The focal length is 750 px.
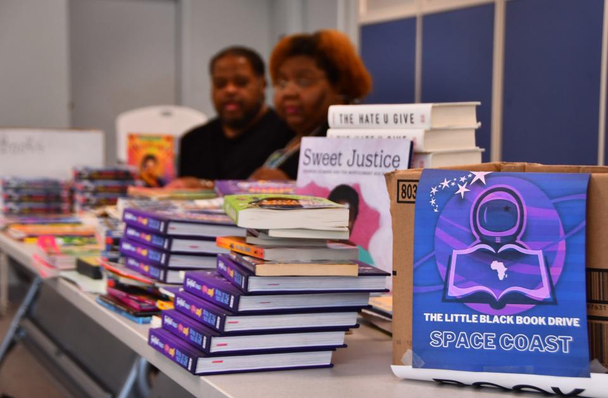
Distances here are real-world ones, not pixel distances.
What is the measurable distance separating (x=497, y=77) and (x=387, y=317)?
255 cm

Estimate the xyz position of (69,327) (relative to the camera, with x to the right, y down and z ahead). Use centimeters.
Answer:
(-100, 55, 318)

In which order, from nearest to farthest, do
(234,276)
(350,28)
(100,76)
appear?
1. (234,276)
2. (350,28)
3. (100,76)

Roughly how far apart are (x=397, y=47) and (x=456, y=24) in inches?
18.8

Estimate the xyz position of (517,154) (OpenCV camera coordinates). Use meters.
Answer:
(1.00, -0.21, 3.49)

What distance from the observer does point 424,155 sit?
1.41 meters

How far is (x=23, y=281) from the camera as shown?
14.3ft

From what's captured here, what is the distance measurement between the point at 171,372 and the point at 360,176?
0.52m

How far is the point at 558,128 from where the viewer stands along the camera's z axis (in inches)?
129

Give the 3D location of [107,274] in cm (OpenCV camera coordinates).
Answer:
(-43, 16, 162)

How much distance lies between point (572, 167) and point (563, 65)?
2.42 meters

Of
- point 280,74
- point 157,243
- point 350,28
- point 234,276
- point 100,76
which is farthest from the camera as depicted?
point 100,76

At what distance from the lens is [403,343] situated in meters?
1.00

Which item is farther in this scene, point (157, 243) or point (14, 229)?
point (14, 229)

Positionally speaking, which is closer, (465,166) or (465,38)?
(465,166)

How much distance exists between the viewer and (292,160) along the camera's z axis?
2295 millimetres

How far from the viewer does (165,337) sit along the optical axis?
3.81ft

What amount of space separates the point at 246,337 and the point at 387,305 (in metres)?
0.35

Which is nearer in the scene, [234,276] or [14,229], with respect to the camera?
[234,276]

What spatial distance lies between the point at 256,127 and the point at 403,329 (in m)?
2.40

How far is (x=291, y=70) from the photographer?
229 centimetres

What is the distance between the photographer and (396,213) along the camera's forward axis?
3.41 ft

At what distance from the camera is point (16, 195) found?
122 inches
